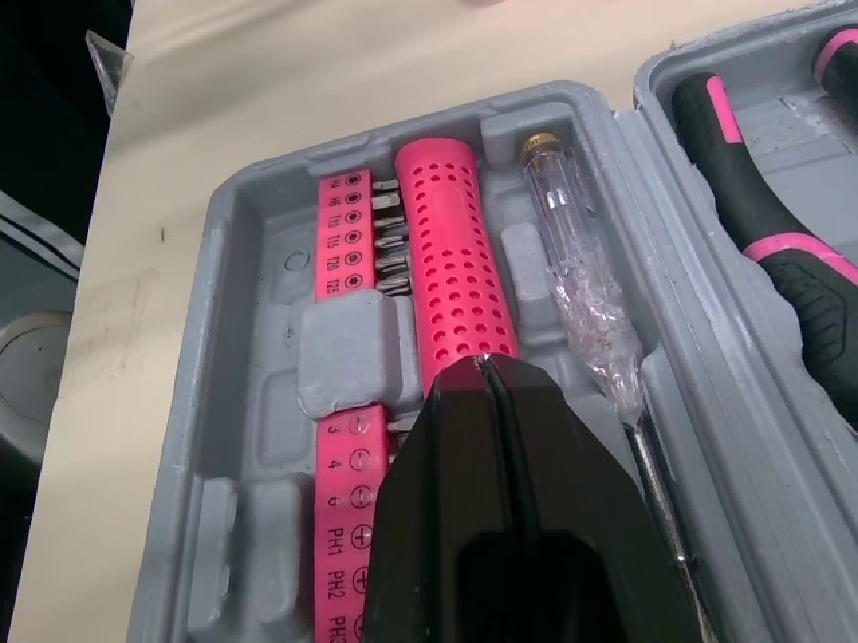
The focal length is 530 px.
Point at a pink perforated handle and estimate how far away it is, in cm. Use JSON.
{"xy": [449, 240], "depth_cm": 13.3}
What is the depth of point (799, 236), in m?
0.11
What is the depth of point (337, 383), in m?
0.12
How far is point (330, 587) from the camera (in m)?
0.10
